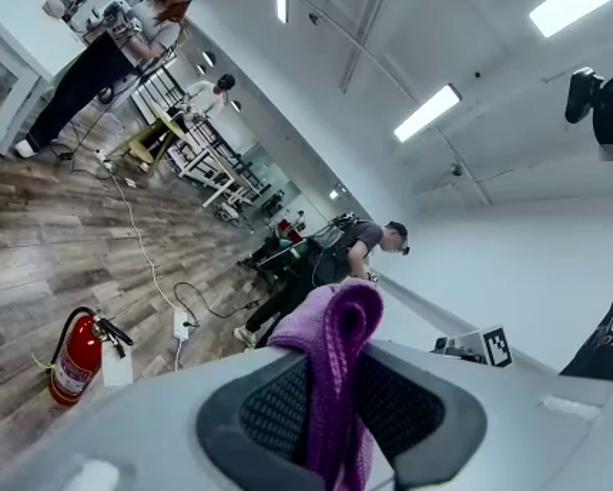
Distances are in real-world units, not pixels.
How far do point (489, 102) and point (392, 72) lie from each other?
146.6 cm

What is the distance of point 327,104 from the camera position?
3.690m

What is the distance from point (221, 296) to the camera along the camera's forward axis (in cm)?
206.4

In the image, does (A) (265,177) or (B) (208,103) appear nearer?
(B) (208,103)

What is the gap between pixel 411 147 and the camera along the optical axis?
10.163ft

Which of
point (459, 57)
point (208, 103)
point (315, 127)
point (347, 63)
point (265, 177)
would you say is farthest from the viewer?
point (265, 177)

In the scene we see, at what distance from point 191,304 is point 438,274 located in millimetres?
2444

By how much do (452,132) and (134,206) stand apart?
366.6 centimetres

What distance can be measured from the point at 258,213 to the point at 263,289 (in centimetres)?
252.3

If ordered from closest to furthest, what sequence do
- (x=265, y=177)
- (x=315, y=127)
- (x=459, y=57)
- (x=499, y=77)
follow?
(x=499, y=77) < (x=459, y=57) < (x=315, y=127) < (x=265, y=177)

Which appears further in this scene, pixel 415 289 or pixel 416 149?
pixel 416 149

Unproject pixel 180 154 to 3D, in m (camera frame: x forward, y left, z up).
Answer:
(3.731, 2.474, 1.714)

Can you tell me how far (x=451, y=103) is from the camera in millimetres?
1486

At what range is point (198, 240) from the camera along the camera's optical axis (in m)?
2.506

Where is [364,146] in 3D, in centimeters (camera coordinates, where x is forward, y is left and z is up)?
(378.1, -108.0, 190.6)

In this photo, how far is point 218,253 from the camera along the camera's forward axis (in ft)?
9.048

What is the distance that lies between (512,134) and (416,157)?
170.6 centimetres

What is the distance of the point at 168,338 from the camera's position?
1.137 metres

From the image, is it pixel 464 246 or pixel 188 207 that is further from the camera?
pixel 188 207

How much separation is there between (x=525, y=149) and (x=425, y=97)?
143.5 centimetres

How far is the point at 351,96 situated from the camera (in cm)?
352.1

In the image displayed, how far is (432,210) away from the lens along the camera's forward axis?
11.313 ft

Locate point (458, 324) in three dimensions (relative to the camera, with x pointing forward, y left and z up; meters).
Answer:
(1.559, -1.307, -0.714)
